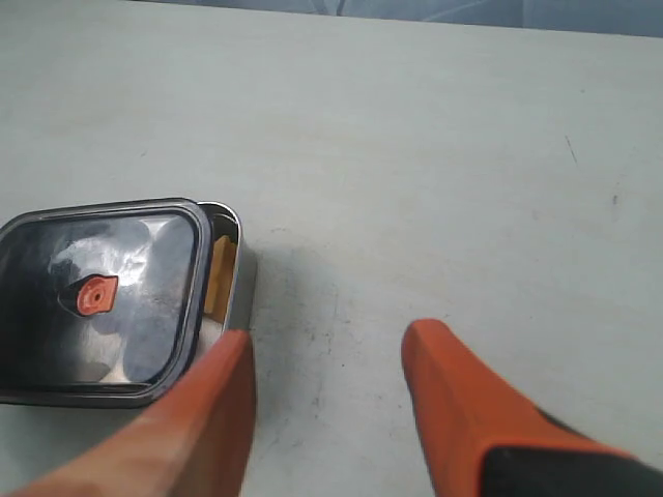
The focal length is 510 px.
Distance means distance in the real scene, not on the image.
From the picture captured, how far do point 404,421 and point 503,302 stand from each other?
114 mm

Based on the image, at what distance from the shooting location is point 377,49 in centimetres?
55.9

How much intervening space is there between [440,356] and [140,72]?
646mm

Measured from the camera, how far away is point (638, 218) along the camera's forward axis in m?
0.390

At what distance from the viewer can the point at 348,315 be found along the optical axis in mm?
411

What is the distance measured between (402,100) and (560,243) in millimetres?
209

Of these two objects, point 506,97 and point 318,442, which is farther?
point 506,97

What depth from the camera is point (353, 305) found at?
0.414 m

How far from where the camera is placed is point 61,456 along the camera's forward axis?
1.355ft

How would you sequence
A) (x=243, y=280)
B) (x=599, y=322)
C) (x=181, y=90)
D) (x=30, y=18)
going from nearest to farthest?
(x=599, y=322) → (x=243, y=280) → (x=181, y=90) → (x=30, y=18)

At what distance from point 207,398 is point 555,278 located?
35.3cm

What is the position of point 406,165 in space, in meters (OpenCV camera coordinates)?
(0.070, -0.057, 0.471)

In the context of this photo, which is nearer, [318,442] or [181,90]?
[318,442]

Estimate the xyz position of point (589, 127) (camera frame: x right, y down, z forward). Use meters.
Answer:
(0.222, -0.084, 0.441)

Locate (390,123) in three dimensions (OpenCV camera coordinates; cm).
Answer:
(5.9, -10.1, 50.1)

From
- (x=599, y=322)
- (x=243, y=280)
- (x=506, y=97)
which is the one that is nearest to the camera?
(x=599, y=322)

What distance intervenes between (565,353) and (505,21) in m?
0.404

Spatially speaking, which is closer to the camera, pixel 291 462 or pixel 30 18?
pixel 291 462

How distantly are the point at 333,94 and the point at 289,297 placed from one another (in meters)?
0.231

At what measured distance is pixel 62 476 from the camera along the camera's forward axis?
0.065 metres

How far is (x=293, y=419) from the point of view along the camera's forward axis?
38.0 cm

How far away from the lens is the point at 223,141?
0.548 meters

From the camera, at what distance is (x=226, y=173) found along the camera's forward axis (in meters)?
0.524
